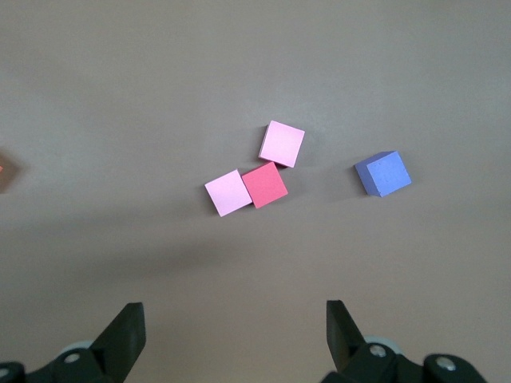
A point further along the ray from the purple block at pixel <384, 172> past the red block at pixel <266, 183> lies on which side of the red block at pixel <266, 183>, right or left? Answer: left
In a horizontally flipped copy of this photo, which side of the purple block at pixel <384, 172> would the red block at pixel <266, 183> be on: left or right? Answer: right
